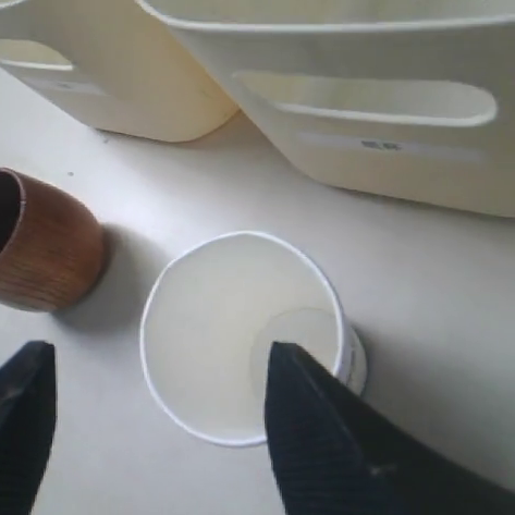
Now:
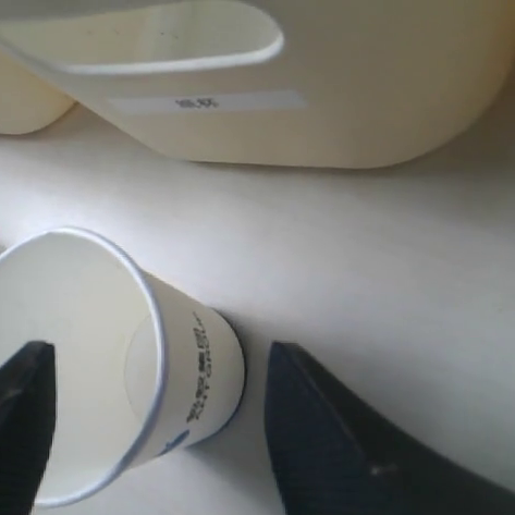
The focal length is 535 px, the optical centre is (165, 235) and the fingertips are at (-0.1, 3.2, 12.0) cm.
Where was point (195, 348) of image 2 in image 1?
[350, 347]
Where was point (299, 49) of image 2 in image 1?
[505, 123]
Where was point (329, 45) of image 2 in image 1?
out of view
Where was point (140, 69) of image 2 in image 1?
[348, 115]
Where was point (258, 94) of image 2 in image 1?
[445, 148]
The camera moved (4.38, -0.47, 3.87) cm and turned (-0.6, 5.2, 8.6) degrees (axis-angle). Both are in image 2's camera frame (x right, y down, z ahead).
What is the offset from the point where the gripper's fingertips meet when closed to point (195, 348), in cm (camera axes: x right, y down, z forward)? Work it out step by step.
In image 1: (350, 347)
Lens distortion: small
Without the rotation = (350, 347) rotated by (0.6, -5.2, -8.6) degrees = (311, 314)
Disparity in x = 311 − 195 = 116 px
Pixels from centre = 311 − 165 = 146 px
Depth = (focal length × move right − pixels from centre × move ahead) / disparity = (535 × 4.38 − 146 × 3.87) / 116 = (2343.3 − 565.02) / 116 = 1778.28 / 116 = 15.3 cm
Right of the camera = (x − centre x) × depth / focal length = (195 − 165) × 15.3 / 535 = 0.9 cm
Down from the camera = (y − centre y) × depth / focal length = (348 − 235) × 15.3 / 535 = 3.2 cm
From the fingertips = (right, down, depth) − fingertips = (0.9, 3.2, 15.3) − (-0.1, 3.2, 12.0) = (1.0, 0.0, 3.3) cm
If I closed now, would that point be between the fingertips? no
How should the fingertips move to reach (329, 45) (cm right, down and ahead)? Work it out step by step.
In image 1: out of view, so can't triangulate
Depth ≈ 11.7 cm
Right of the camera = (x − centre x) × depth / focal length = (329 − 165) × 11.7 / 535 = 3.6 cm
Down from the camera = (y − centre y) × depth / focal length = (45 − 235) × 11.7 / 535 = -4.2 cm
From the fingertips = (right, down, depth) − fingertips = (3.6, -4.2, 11.7) − (-0.1, 3.2, 12.0) = (3.7, -7.4, -0.3) cm
If I closed now, would that point be between the fingertips? no
